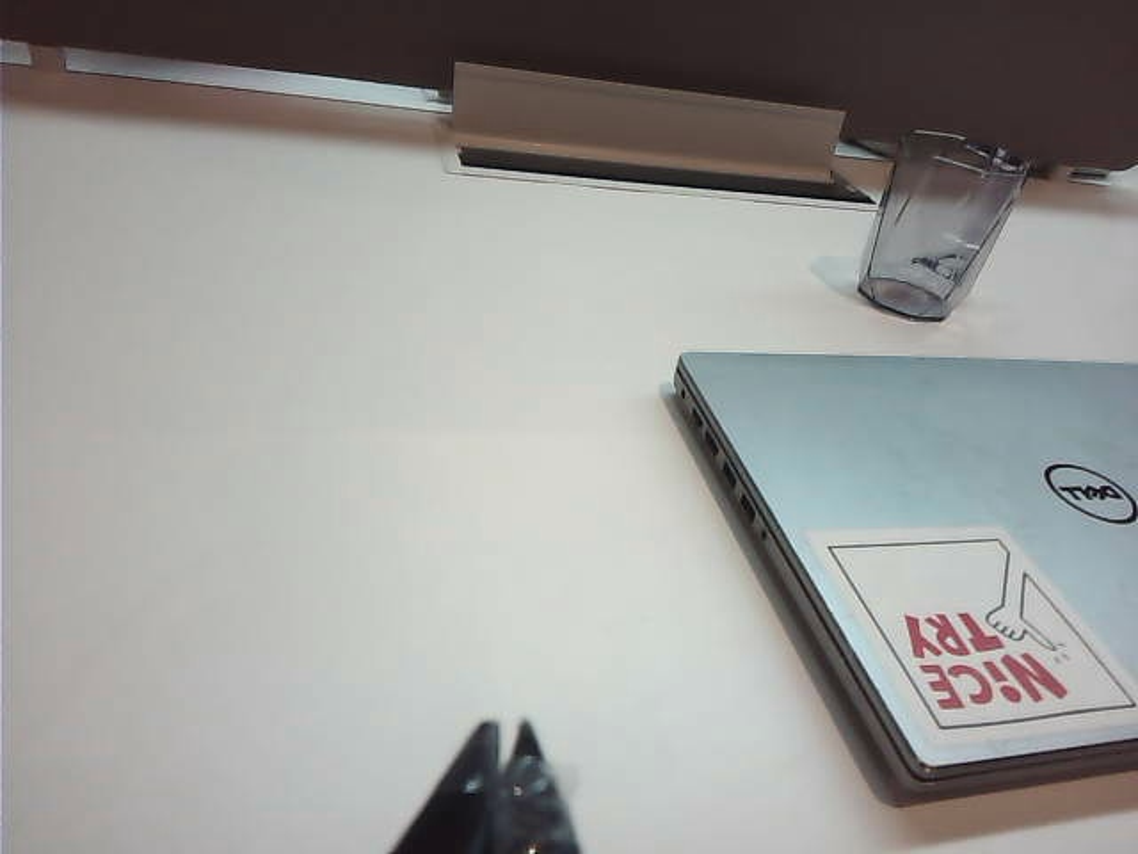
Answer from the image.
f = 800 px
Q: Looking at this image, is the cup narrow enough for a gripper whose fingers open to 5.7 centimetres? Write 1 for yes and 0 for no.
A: 0
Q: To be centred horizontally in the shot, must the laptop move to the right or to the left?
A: left
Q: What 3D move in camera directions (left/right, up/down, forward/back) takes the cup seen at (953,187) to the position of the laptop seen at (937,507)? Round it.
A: left: 7 centimetres, then down: 18 centimetres, then back: 15 centimetres
